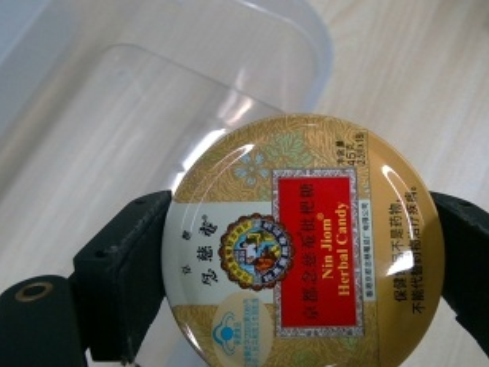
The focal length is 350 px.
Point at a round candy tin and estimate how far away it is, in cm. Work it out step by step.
Position in the image: (302, 250)
Opposite edges: (164, 247), (442, 247)
Span in pixels = 442 − 164 = 278 px
Actual span ≈ 6.6 cm
Depth = focal length × actual span ÷ span in pixels = 350 × 6.6 ÷ 278 = 8.3 cm
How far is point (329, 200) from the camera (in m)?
0.081
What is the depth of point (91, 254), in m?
0.066
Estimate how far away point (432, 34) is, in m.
0.269
